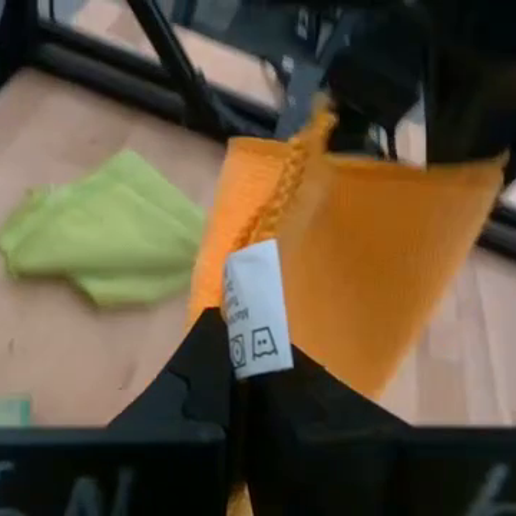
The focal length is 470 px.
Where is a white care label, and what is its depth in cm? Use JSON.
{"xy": [251, 333], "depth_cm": 8.0}
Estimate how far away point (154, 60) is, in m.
0.531
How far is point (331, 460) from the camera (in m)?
0.053
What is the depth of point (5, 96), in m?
0.482
